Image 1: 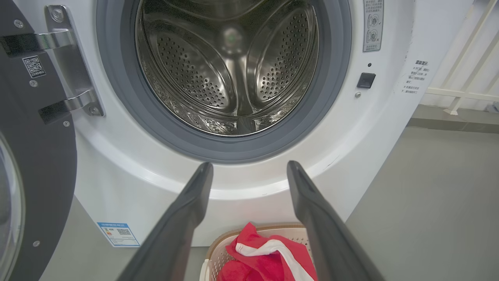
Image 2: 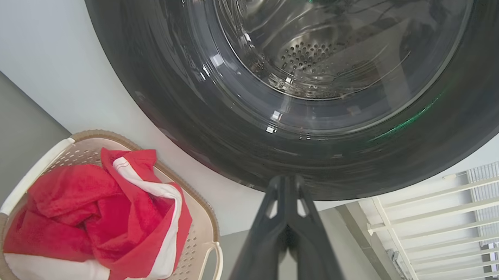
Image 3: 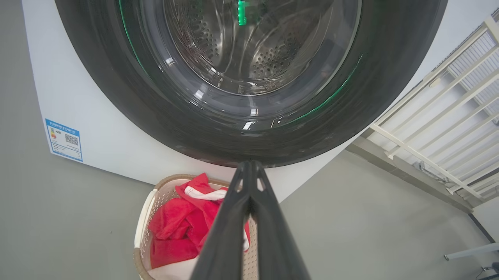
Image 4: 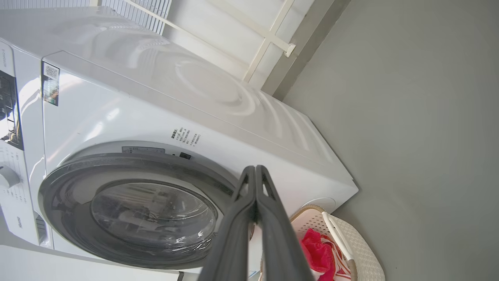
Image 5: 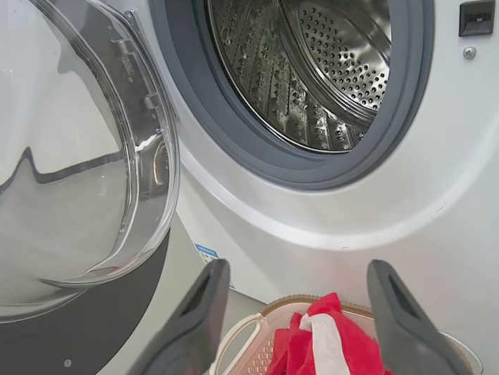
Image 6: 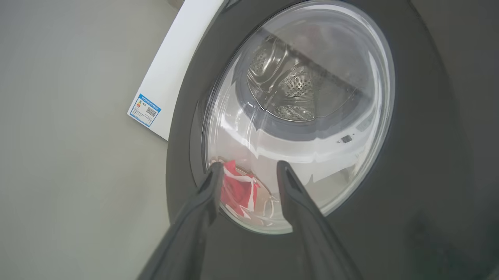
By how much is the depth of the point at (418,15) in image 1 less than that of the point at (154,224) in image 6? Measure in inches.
12.4

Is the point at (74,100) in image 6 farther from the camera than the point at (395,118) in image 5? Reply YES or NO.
YES

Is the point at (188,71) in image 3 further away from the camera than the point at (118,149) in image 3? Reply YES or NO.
NO

